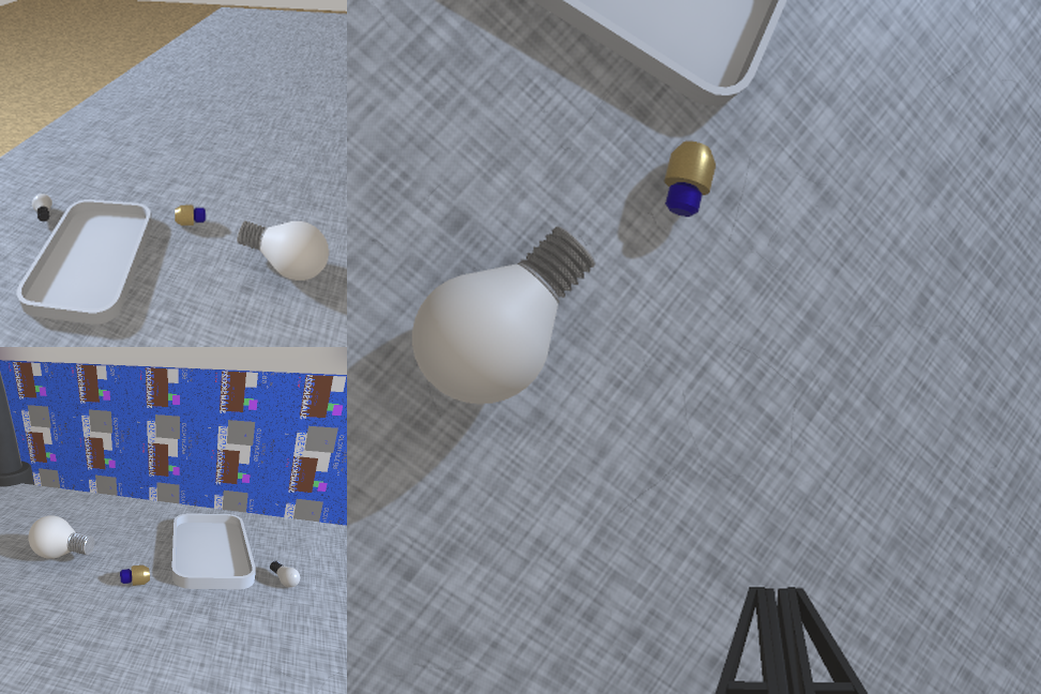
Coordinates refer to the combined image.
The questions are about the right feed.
jaw alignment to the bulb at <496, 321> - 9.8cm left; 0.8cm up
end effector to the bulb at <496, 321> axial - 14.3cm
vertical aim offset for the plug at <688, 177>, gripper frame - 5.0cm up
the plug at <688, 177> offset from gripper (L/R) - 2.2cm left
gripper advance to level with the plug at <688, 177> - 23.4cm
